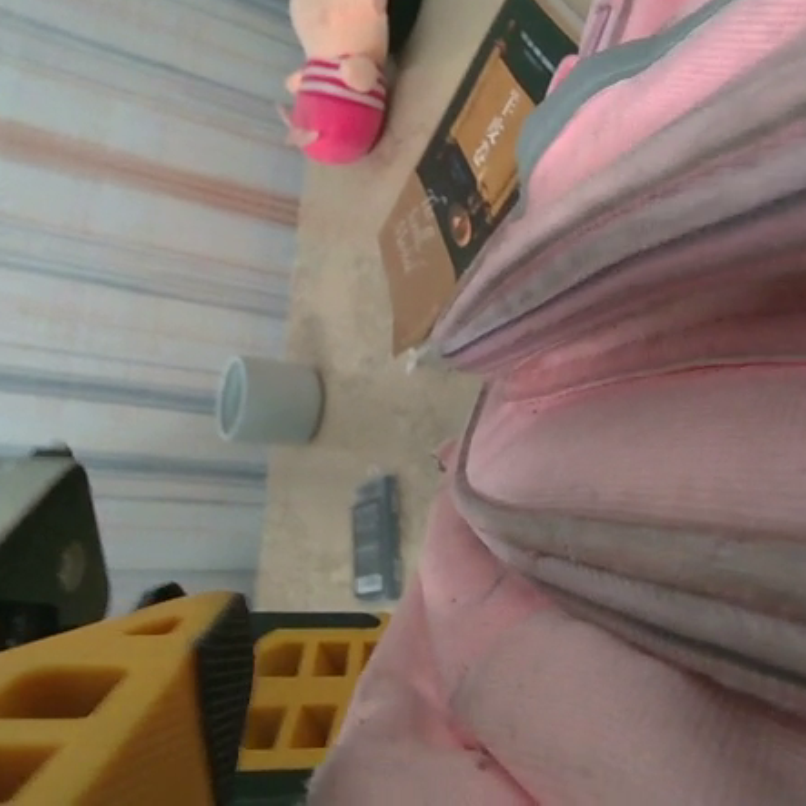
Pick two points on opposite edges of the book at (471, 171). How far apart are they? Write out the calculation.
True span ~ 22.4 cm
Edges: (393, 317), (563, 2)
Span in pixels = sqrt((563 - 393)**2 + (317 - 2)**2) = 358 px
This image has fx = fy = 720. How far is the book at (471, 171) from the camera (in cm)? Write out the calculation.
Depth = focal length * true span / span in pixels = 720 * 22.4 / 358 = 45.1 cm
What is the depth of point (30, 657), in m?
0.072
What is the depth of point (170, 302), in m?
0.741
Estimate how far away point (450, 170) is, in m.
0.474
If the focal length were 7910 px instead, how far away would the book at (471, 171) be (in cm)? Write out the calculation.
Depth = focal length * true span / span in pixels = 7910 * 22.4 / 358 = 494.9 cm
